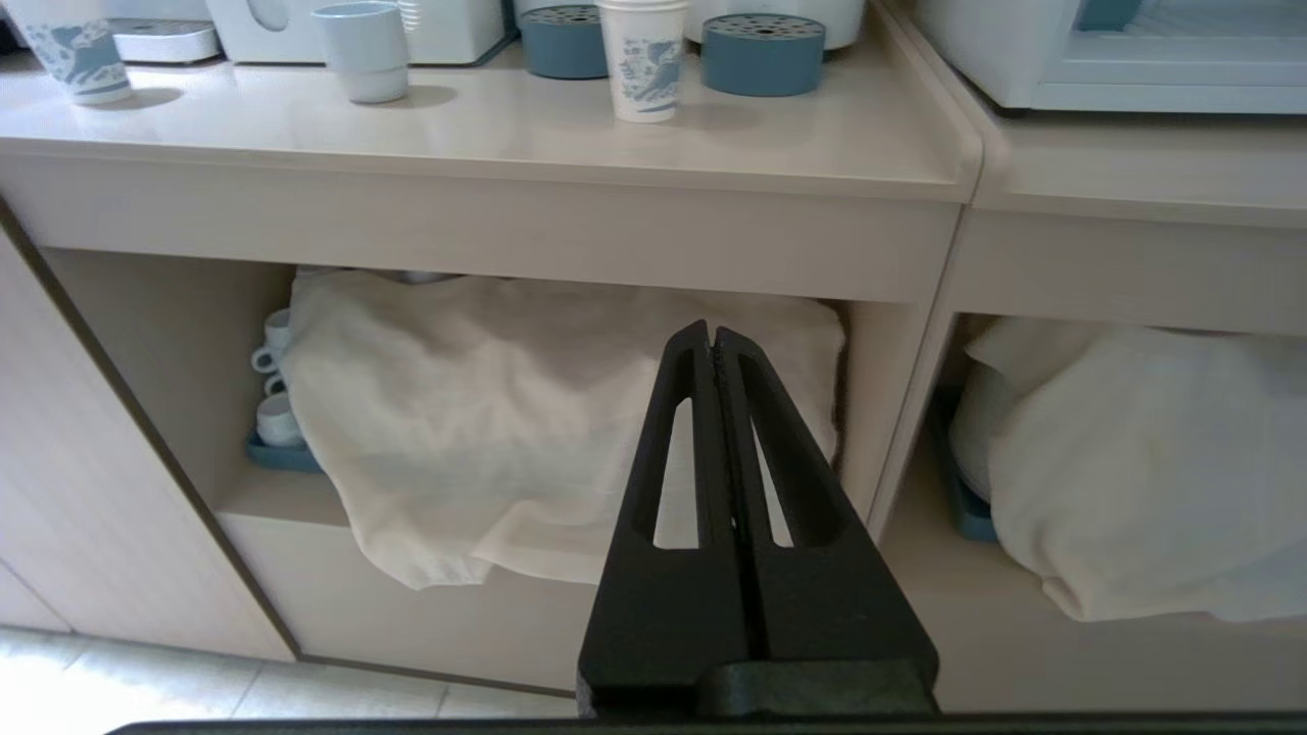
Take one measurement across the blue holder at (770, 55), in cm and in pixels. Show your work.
Real size ≈ 11.4 cm
Opposite edges: (702, 55), (823, 55)
Size in pixels = 823 - 702 = 121 px
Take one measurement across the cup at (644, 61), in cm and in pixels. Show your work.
Real size ≈ 6.0 cm
Opposite edges: (608, 61), (681, 61)
Size in pixels = 681 - 608 = 73 px
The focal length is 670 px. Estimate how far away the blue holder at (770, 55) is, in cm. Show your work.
Distance from the camera = focal length · real size / size in pixels = 670 · 11.4 / 121 = 63.1 cm
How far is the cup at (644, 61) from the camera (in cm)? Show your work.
Distance from the camera = focal length · real size / size in pixels = 670 · 6.0 / 73 = 55.1 cm
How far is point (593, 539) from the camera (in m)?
0.814
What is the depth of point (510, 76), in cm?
69.0
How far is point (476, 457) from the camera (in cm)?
84.2
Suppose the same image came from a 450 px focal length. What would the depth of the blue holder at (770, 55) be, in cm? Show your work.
Distance from the camera = focal length · real size / size in pixels = 450 · 11.4 / 121 = 42.4 cm
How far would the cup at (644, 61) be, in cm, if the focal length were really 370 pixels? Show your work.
Distance from the camera = focal length · real size / size in pixels = 370 · 6.0 / 73 = 30.4 cm
